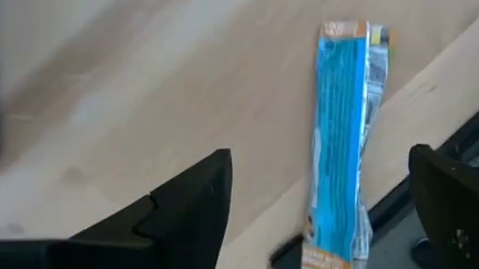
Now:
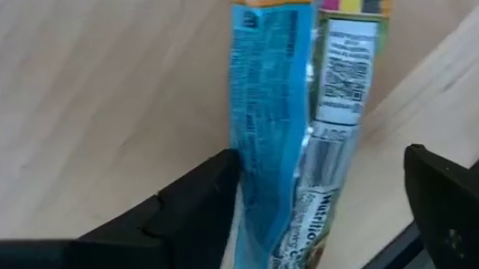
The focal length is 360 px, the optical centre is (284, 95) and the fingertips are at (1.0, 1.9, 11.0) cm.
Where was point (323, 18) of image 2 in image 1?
[368, 43]
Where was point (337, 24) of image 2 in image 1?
[372, 49]
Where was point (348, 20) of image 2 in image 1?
[376, 47]
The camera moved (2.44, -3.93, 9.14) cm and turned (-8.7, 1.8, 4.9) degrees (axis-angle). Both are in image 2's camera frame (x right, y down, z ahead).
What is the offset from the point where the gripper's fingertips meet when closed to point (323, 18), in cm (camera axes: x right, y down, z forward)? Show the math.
Same point in image 1: (368, 43)
Lens distortion: small
Without the rotation = (368, 43) rotated by (8.7, -1.8, -4.9) degrees = (352, -21)
Shift in y = -21 − 18 = -39 px
Pixels from centre = -21 − 95 = -116 px
Depth = (focal length × move down − pixels from centre × move ahead) ÷ shift = (360 × (-3.93) − (-116) × 9.14) ÷ (-39) = (-1414.8 − (-1060.24)) ÷ (-39) = -354.56 ÷ (-39) = 9.1 cm
Right of the camera = (x − centre x) × depth ÷ focal length = (323 − 284) × 9.1 ÷ 360 = 1.0 cm
Down from the camera = (y − centre y) × depth ÷ focal length = (18 − 95) × 9.1 ÷ 360 = -1.9 cm
From the fingertips = (right, down, depth) − fingertips = (1.0, -1.9, 9.1) − (1.0, 1.9, 11.0) = (0.0, -3.8, -1.9) cm
Between the fingers? no
